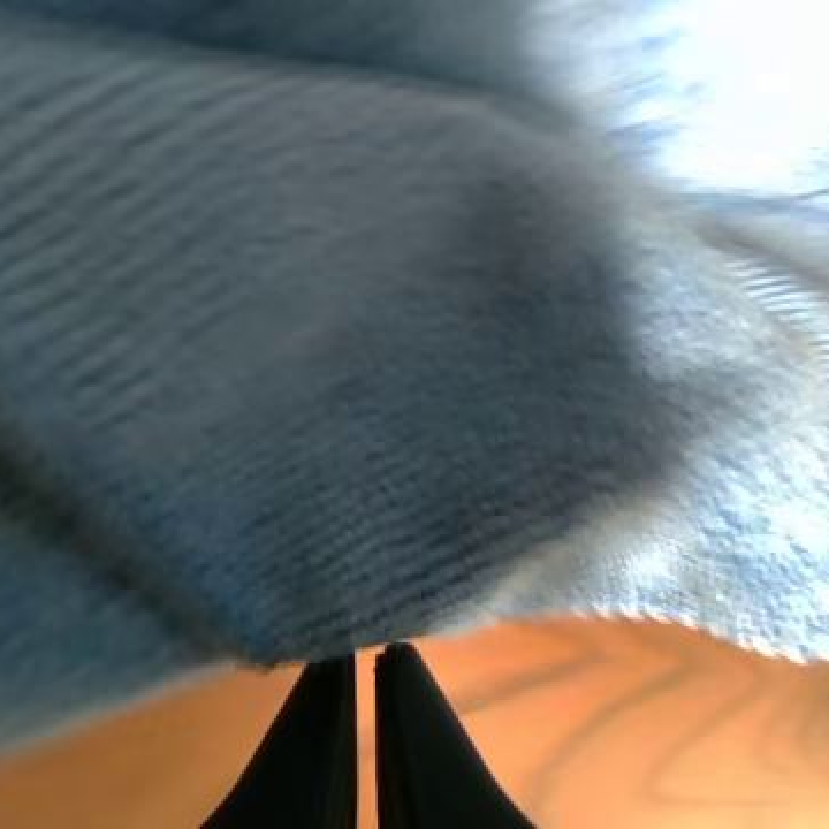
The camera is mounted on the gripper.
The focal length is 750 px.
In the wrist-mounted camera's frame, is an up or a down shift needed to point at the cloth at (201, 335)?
up

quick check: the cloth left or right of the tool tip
left

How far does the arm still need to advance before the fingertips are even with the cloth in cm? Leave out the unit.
1.5

